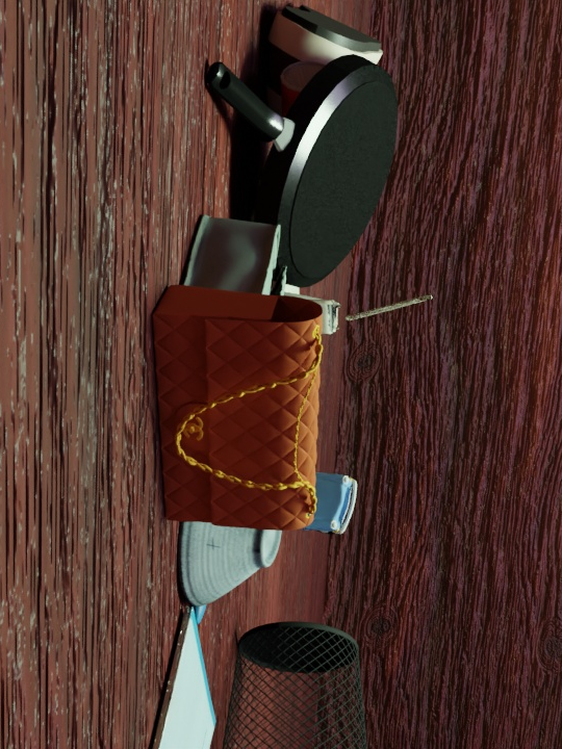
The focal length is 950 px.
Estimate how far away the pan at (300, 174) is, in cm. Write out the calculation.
Endpoints: (323, 65), (323, 279)
True span ≈ 19.1 cm
Span in pixels = 279 - 65 = 214 px
Depth = focal length · true span / span in pixels = 950 · 19.1 / 214 = 84.8 cm
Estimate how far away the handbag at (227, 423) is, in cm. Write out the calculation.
Endpoints: (237, 291), (237, 527)
True span ≈ 16.3 cm
Span in pixels = 527 - 291 = 236 px
Depth = focal length · true span / span in pixels = 950 · 16.3 / 236 = 65.6 cm
